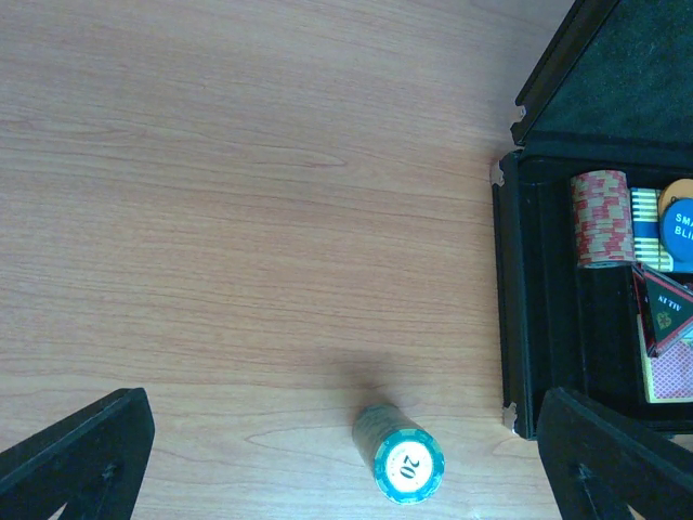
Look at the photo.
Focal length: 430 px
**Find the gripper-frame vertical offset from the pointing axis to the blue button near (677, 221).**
Down by 3.4 centimetres

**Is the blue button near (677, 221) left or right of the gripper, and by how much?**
Right by 25.1 centimetres

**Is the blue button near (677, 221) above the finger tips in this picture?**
Yes

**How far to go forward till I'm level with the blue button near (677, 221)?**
About 23.0 centimetres

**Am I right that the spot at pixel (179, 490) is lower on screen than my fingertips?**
Yes

